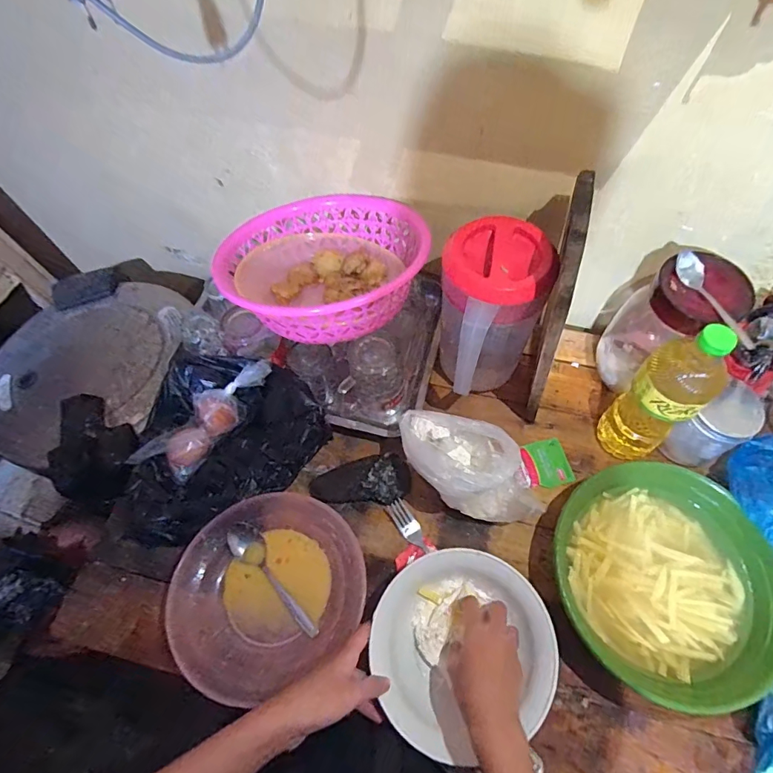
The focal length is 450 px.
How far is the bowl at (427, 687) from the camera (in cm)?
49.2
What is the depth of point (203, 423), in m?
0.553
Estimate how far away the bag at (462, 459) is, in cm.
55.1
